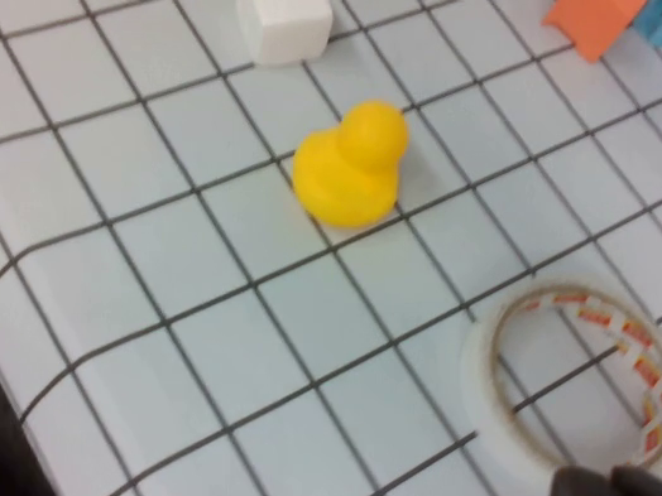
The yellow duck measures 44 mm across.
